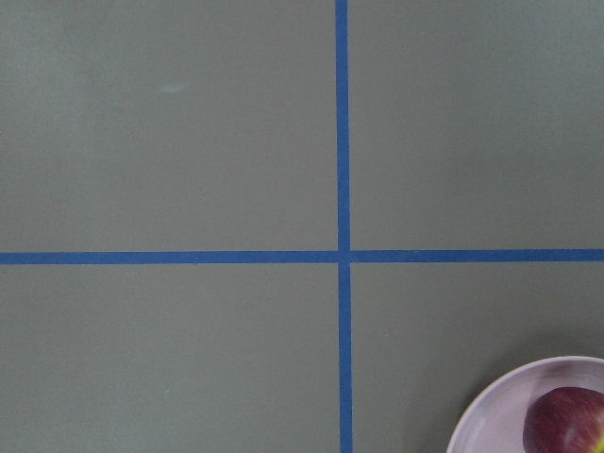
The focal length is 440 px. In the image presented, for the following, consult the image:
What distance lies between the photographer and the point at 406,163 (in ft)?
1.196

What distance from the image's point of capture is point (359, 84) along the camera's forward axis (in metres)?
0.368

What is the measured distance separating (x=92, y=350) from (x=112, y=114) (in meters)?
0.201

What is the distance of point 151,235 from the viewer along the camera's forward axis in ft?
1.213

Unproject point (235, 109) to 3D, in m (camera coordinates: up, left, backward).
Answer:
(0.100, 0.056, -0.371)

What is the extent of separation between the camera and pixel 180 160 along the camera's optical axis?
37.1cm

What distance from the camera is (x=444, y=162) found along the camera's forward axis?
36.3cm

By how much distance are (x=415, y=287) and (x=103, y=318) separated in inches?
10.34

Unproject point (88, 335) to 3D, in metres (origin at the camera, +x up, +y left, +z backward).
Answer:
(-0.090, 0.180, -0.369)

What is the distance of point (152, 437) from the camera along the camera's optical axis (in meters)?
0.364

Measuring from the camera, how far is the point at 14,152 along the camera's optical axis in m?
0.376

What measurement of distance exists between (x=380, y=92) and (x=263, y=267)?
0.580 feet

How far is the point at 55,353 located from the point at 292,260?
0.707 ft

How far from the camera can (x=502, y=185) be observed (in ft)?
1.186

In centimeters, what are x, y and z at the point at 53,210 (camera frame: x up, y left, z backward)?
(1.5, 21.2, -37.3)

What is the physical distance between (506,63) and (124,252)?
35.7 centimetres

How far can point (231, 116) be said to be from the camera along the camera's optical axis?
37.1 cm

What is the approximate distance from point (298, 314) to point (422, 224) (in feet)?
0.417
